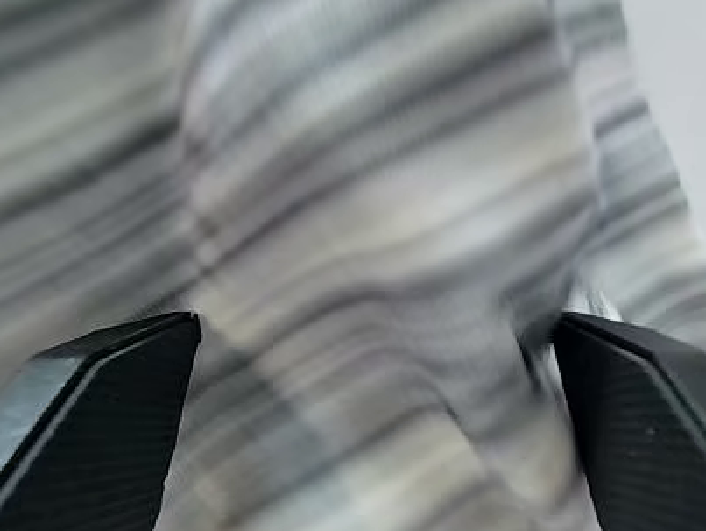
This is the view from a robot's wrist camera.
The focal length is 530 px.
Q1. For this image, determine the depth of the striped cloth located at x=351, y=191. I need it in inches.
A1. The camera is 3.3 in from the striped cloth located at x=351, y=191.

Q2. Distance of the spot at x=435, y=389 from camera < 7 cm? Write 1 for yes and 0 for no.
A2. 0

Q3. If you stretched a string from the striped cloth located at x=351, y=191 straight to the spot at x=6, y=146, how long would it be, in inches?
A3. It's about 2.0 in.

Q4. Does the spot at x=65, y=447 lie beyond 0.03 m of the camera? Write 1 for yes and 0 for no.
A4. 1

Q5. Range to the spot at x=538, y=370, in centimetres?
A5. The spot at x=538, y=370 sits about 8.8 cm away.

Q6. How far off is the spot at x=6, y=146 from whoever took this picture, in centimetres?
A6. 8.3 cm, roughly.

